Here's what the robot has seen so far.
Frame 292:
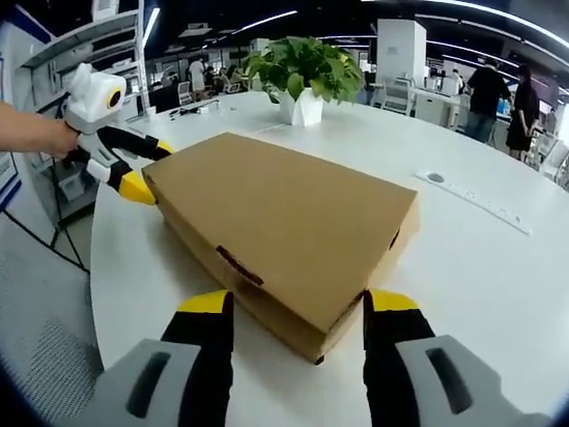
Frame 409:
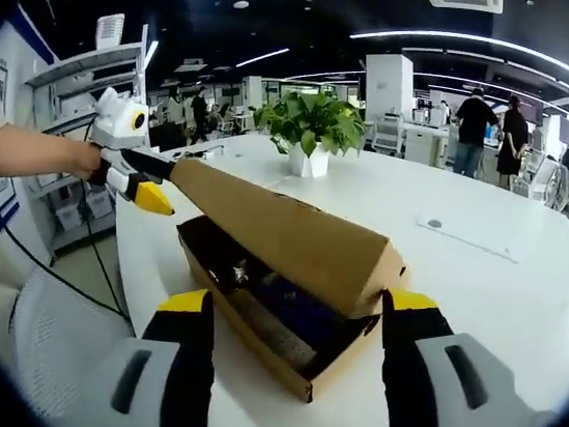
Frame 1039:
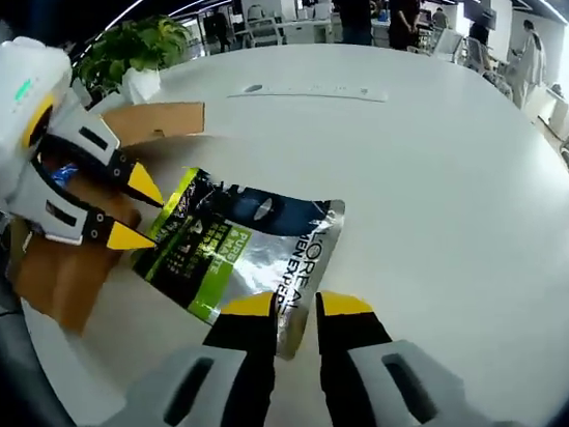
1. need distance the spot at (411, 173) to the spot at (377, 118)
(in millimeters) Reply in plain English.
The distance from the spot at (411, 173) to the spot at (377, 118) is 115 millimetres.
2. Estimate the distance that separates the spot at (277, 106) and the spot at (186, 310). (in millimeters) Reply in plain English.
Measured in 3D, the distance from the spot at (277, 106) to the spot at (186, 310) is 299 millimetres.
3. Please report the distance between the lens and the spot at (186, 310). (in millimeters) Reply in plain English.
The camera's distance to the spot at (186, 310) comes out to 136 millimetres.
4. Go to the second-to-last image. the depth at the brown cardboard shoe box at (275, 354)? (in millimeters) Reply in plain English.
The brown cardboard shoe box at (275, 354) lies at roughly 155 millimetres from the camera.
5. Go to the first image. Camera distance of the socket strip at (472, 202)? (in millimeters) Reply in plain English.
The range from the camera to the socket strip at (472, 202) is 298 millimetres.
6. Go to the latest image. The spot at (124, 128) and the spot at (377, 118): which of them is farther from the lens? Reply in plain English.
Of the spot at (124, 128) and the spot at (377, 118), the camera is farther from the spot at (377, 118).
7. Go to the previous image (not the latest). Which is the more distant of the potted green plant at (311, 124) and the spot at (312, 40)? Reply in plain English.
Between the spot at (312, 40) and the potted green plant at (311, 124), the one that lies farther from the camera is the spot at (312, 40).
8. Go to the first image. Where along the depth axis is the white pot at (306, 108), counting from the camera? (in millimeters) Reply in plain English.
The depth at the white pot at (306, 108) is 623 millimetres.
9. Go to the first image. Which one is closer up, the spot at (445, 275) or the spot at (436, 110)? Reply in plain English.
Comparing the spot at (445, 275) and the spot at (436, 110), the smaller distance from the camera belongs to the spot at (445, 275).
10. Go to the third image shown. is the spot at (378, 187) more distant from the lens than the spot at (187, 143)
No.
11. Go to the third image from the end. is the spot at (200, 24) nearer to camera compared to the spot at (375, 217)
No.
